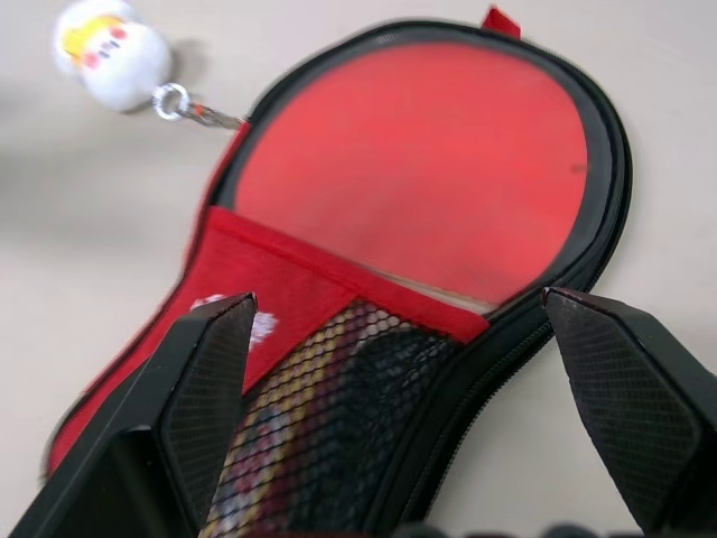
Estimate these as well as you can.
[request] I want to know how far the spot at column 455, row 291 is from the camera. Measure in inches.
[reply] I'd estimate 6.7 inches.
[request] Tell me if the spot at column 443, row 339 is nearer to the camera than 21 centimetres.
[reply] Yes
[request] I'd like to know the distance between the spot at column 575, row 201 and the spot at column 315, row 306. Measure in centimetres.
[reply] Roughly 11.2 centimetres in a straight line.
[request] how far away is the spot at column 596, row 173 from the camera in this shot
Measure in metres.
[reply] Around 0.181 metres.
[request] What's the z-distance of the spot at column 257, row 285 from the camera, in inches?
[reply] I'd say 7.0 inches.
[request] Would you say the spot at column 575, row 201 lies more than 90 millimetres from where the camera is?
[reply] Yes
